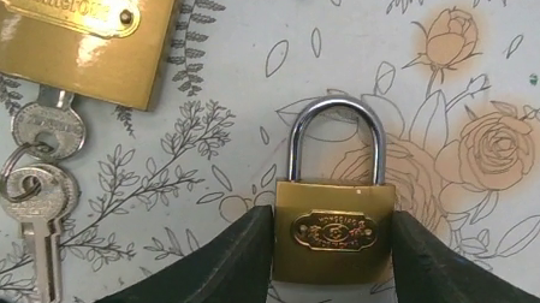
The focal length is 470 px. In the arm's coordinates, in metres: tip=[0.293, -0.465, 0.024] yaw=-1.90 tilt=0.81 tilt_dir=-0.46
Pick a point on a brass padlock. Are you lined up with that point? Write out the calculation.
Brass padlock: at (332, 225)
Where the gripper would land if lowered straight down: (330, 221)
Error right in the image ≈ 0.000 m
Error up in the image ≈ 0.000 m
Image right, in the arm's axes = (cos(yaw), sin(yaw)) = (cos(-1.90), sin(-1.90)) = (-0.323, -0.946)
Image up, in the arm's axes = (-sin(yaw), cos(yaw)) = (0.946, -0.323)
Move = error right · image right + error up · image up = 0.000 · (-0.323, -0.946) + 0.000 · (0.946, -0.323) = (0.000, 0.000) m
Goal = tip + move = (0.293, -0.465) + (0.000, 0.000) = (0.293, -0.465) m
Distance to move = √(0.000² + 0.000²) = 0.000 m
Lined up (within 0.02 m)? 0.000 < 0.02, so yes
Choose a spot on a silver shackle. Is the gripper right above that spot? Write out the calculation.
Silver shackle: at (318, 106)
Where the gripper would land if lowered straight down: (330, 221)
Error right in the image ≈ -0.004 m
Error up in the image ≈ 0.036 m
Image right, in the arm's axes = (cos(yaw), sin(yaw)) = (cos(-1.90), sin(-1.90)) = (-0.323, -0.946)
Image up, in the arm's axes = (-sin(yaw), cos(yaw)) = (0.946, -0.323)
Move = error right · image right + error up · image up = -0.004 · (-0.323, -0.946) + 0.036 · (0.946, -0.323) = (0.035, -0.008) m
Goal = tip + move = (0.293, -0.465) + (0.035, -0.008) = (0.328, -0.473) m
Distance to move = √(0.035² + (-0.008)²) = 0.036 m
Lined up (within 0.02 m)? 0.036 ≥ 0.02, so no
